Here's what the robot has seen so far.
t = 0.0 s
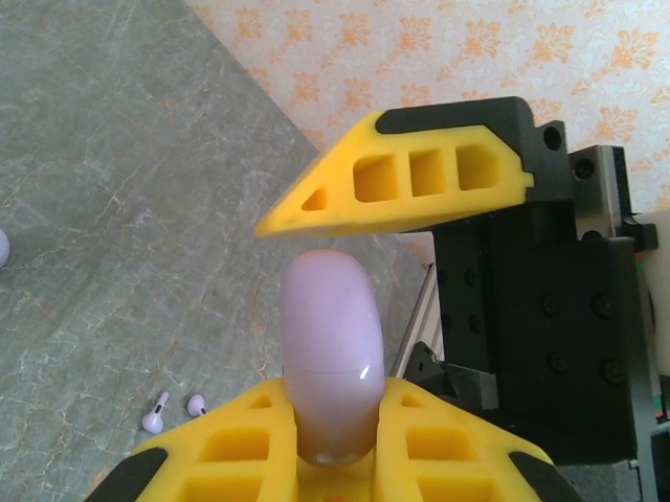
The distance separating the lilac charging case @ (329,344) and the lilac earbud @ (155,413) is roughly 296 mm.
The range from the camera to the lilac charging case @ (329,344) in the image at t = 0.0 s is 76 mm.
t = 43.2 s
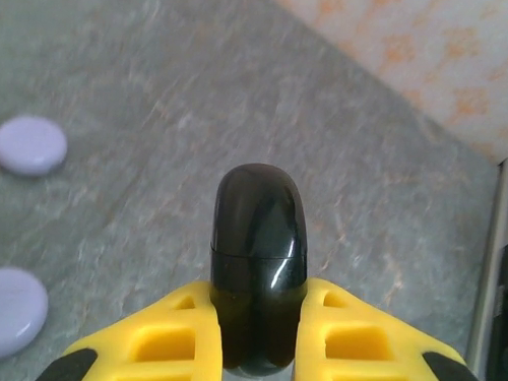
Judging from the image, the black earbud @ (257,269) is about 43 mm long.
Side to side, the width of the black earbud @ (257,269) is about 19 mm.
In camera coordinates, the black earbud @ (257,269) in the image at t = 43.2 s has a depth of 75 mm.
